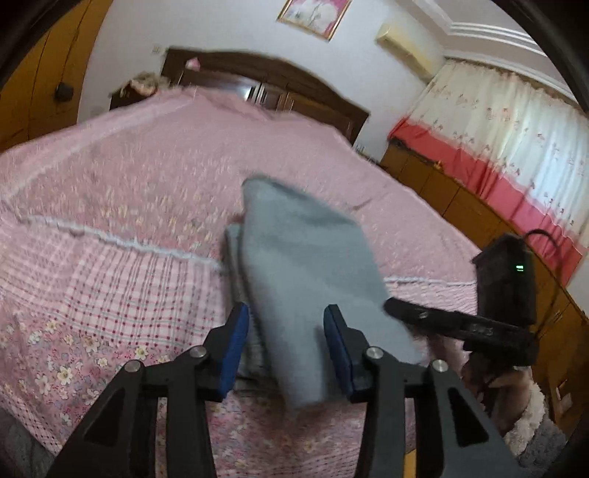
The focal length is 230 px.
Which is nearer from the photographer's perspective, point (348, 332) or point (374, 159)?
point (348, 332)

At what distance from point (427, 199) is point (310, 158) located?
1.95 m

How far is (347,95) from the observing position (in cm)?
200.4

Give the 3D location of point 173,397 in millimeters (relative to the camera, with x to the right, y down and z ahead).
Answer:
(-35, 45, 52)

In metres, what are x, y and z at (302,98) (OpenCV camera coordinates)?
(0.141, -1.488, 1.847)

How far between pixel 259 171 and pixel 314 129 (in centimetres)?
145.1

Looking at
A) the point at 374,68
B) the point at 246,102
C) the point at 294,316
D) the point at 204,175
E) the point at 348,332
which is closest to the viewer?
the point at 348,332

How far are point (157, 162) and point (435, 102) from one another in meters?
3.29

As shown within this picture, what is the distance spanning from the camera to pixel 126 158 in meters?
0.26

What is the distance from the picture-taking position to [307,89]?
181.7 cm

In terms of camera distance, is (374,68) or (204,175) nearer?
(204,175)

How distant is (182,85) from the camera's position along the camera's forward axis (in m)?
1.43

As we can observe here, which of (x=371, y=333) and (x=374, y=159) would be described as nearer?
(x=371, y=333)

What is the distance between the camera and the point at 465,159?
177.1cm

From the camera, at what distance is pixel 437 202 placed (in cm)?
188.5

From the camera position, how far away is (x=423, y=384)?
60 mm

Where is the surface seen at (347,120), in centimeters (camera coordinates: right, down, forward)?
(65.3, -142.2, 211.9)

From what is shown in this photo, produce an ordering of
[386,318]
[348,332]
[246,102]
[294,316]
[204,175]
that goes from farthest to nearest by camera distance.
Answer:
[246,102] > [204,175] > [386,318] > [294,316] > [348,332]

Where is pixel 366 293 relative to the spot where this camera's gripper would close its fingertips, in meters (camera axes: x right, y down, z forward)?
(0.070, 0.003, 0.056)

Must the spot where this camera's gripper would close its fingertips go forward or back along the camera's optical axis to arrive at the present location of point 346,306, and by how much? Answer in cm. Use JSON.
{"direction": "forward", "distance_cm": 3.0}

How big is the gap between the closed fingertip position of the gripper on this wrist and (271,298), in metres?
0.01

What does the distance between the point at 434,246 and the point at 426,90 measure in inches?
125.26

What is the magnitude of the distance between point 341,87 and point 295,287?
2.60 meters

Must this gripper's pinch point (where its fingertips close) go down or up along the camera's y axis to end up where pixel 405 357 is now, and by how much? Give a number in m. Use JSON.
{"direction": "down", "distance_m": 0.044}

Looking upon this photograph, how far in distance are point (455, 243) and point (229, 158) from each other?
2.243 ft

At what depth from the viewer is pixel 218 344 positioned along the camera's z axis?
0.08 meters

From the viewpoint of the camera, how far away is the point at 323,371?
102 mm
